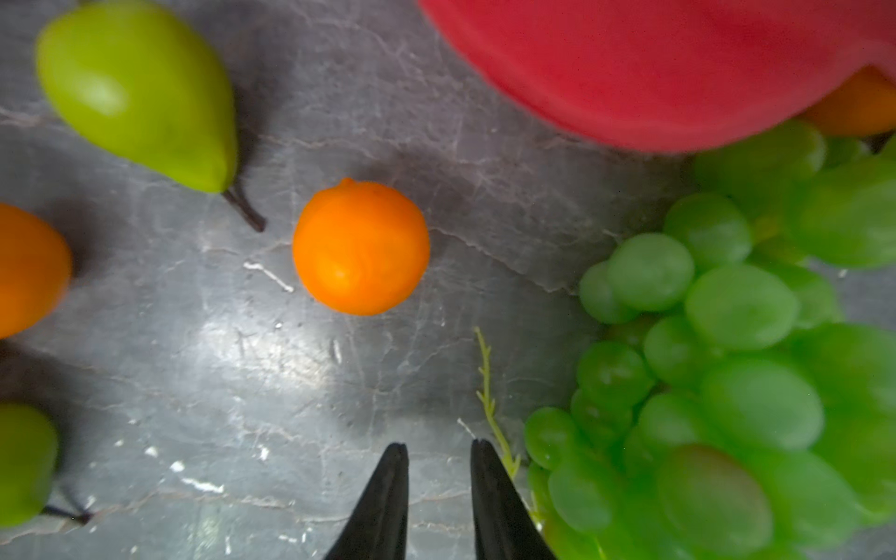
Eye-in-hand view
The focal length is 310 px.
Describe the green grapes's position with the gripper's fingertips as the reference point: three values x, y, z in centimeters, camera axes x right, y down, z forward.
(6.8, -3.7, -2.2)
